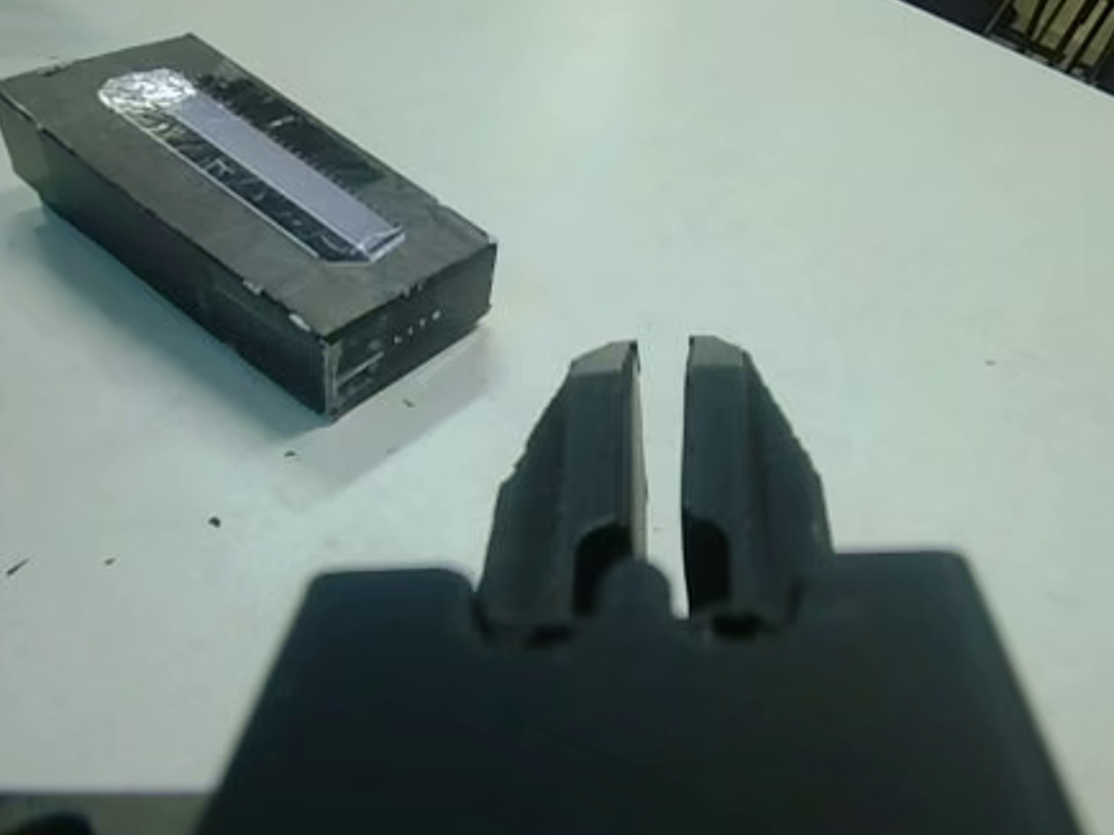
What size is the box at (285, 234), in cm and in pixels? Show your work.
Real size ≈ 12.3 cm
Edge pixels: (61, 64), (436, 350)
Apparent size = √((436 − 61)² + (350 − 64)²) = 472 px
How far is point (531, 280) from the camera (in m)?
0.226
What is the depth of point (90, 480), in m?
0.146
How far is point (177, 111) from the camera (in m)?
0.196
